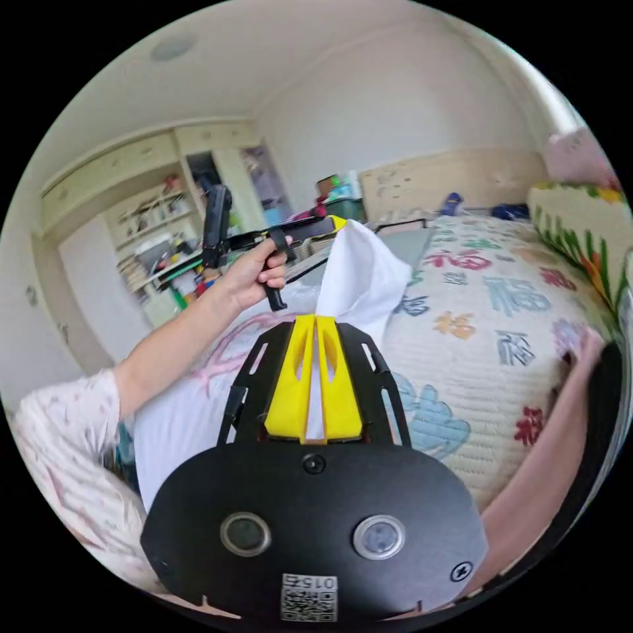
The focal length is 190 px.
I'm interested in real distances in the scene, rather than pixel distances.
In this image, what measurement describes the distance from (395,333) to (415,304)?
0.398ft

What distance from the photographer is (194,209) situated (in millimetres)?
2585

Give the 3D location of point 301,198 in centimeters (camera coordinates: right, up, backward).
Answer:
(-32.5, 233.3, -307.9)

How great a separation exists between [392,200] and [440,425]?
275.8 cm

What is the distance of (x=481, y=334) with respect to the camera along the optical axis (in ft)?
0.909

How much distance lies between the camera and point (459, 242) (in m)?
0.759

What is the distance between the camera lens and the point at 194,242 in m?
2.731

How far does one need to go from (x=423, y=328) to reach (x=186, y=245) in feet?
12.054

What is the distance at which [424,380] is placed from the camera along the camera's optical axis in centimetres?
26.0

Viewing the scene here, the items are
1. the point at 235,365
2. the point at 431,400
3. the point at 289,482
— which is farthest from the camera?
the point at 235,365

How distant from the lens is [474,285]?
411mm

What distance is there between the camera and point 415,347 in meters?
0.322

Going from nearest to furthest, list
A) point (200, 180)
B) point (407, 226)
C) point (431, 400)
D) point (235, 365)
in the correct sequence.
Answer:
point (431, 400), point (235, 365), point (407, 226), point (200, 180)

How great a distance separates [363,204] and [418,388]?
2918 mm

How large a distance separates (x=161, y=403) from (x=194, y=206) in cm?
362.6

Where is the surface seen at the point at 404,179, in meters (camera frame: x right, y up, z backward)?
(1.127, 1.860, -1.875)

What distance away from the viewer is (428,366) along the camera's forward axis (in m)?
0.278

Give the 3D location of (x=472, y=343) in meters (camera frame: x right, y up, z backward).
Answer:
(0.282, -0.041, -0.271)

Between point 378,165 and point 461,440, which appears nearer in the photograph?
point 461,440

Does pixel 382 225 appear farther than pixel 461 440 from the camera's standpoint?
Yes

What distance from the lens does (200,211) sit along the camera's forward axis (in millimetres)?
2518

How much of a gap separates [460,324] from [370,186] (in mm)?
2769
